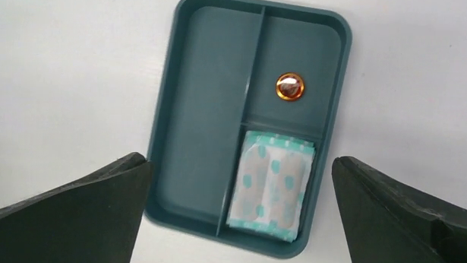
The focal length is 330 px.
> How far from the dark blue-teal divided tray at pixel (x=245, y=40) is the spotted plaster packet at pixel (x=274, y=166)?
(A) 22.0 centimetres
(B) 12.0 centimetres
B
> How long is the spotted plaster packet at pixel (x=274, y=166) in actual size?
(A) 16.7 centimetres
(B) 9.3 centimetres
B
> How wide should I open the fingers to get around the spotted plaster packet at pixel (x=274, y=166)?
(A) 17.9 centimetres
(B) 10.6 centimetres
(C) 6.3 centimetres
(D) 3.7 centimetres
C
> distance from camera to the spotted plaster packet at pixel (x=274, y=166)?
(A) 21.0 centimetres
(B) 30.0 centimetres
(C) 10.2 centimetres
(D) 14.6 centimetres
B
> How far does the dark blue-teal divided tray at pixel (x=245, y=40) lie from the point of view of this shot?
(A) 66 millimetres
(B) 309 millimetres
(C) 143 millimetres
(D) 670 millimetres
B
